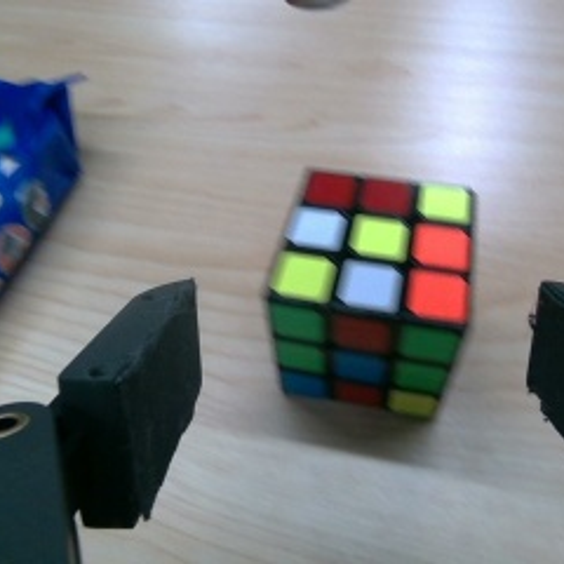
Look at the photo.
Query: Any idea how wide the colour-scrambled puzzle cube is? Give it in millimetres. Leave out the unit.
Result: 55
